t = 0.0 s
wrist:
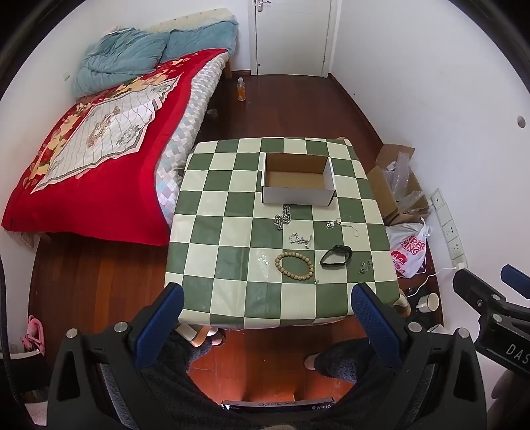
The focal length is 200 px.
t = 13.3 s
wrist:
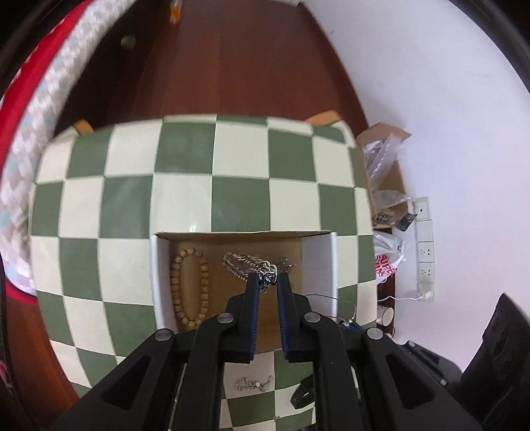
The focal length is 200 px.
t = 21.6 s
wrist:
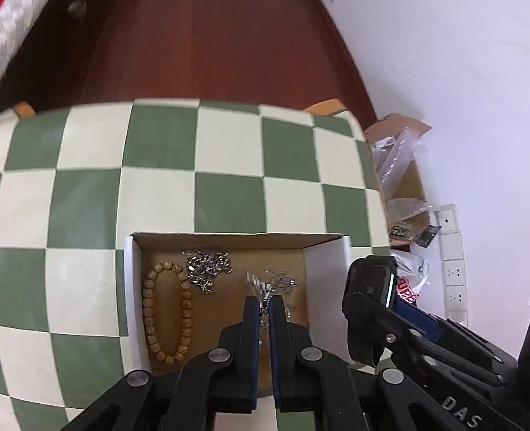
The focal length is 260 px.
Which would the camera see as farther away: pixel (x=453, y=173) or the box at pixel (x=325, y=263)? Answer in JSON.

{"result": "pixel (x=453, y=173)"}

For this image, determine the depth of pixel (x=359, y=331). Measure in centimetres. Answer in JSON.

{"result_cm": 14.2}

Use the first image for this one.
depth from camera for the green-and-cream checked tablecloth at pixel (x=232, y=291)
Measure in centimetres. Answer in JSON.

{"result_cm": 41.5}

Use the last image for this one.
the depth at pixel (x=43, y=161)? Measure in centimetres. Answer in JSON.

{"result_cm": 19.2}

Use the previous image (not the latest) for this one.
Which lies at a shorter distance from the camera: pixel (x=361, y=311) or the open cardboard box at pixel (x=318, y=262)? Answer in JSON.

{"result": "open cardboard box at pixel (x=318, y=262)"}

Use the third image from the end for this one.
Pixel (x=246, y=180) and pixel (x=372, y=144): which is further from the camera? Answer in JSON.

{"result": "pixel (x=372, y=144)"}

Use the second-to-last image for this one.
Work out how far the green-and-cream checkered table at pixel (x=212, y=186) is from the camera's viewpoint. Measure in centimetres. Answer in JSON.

{"result_cm": 24.0}

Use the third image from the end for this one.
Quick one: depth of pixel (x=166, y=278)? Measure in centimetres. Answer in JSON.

{"result_cm": 42.6}

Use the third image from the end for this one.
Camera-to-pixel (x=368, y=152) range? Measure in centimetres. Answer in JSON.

{"result_cm": 127.0}

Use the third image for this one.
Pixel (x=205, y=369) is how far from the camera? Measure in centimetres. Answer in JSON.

{"result_cm": 6.6}

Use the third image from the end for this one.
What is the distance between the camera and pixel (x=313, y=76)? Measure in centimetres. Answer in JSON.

{"result_cm": 194.3}

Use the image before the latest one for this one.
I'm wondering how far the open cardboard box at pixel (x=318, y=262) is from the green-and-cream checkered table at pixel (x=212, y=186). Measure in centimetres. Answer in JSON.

{"result_cm": 15.6}

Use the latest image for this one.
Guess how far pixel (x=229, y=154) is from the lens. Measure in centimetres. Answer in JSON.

{"result_cm": 27.4}

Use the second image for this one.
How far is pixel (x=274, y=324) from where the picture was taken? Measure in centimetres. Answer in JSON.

{"result_cm": 24.7}

